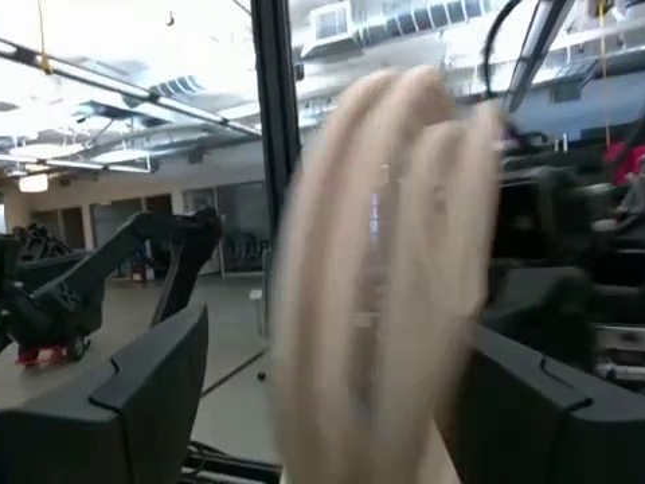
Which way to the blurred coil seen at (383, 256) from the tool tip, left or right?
right
